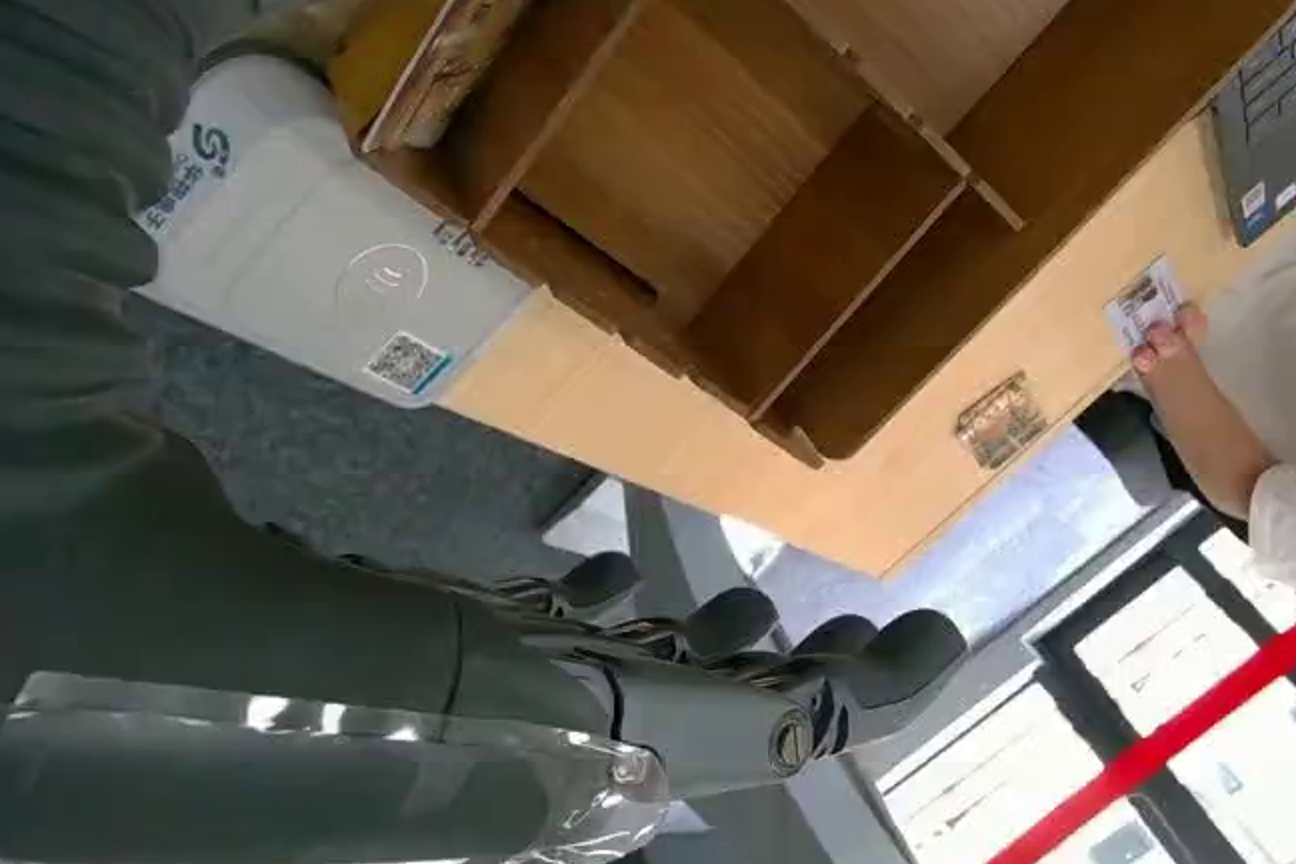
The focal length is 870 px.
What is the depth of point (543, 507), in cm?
166.2
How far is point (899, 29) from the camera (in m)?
0.270
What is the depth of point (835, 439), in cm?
28.7
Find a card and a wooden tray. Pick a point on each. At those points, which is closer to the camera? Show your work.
Card: pixel (1141, 301), depth ~ 57.8 cm
Wooden tray: pixel (727, 189), depth ~ 28.7 cm
Compare the depths: 28.7 < 57.8
Answer: wooden tray
